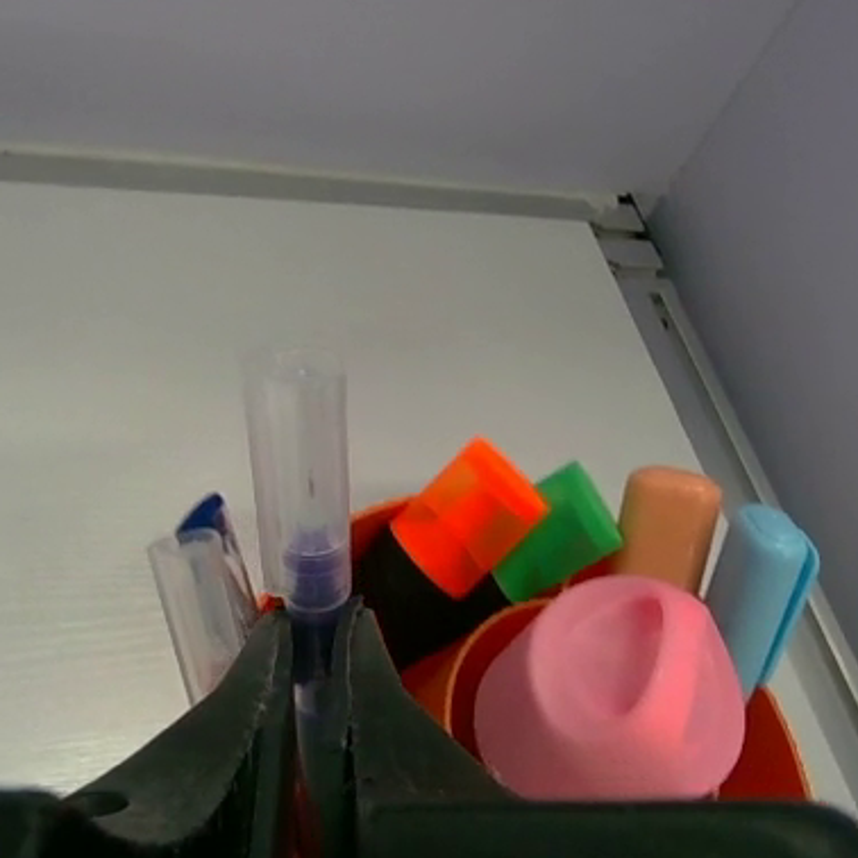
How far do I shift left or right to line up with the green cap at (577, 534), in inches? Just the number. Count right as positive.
+2.4
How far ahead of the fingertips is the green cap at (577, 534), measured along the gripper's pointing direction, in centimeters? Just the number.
5.8
